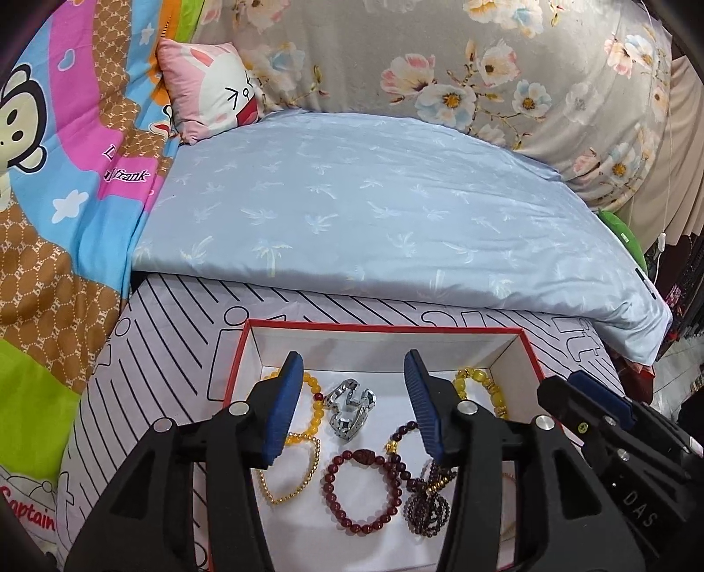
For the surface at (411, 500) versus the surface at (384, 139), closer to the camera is the surface at (411, 500).
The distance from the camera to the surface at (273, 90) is 74.6 cm.
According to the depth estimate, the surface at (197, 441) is 6.3 cm from the camera.
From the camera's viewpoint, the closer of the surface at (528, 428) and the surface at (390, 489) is the surface at (528, 428).
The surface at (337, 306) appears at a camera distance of 28.2 cm.
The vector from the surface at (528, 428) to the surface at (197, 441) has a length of 10.4 cm.
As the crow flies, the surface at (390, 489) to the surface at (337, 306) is 18.5 cm.
